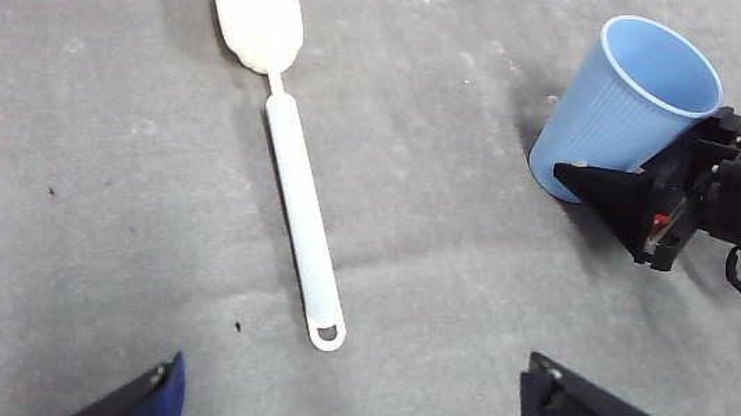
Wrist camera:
the cup at column 590, row 125 relative to gripper (cm; count left and down and forward as positive) = [-14.9, -0.4, +28.8]
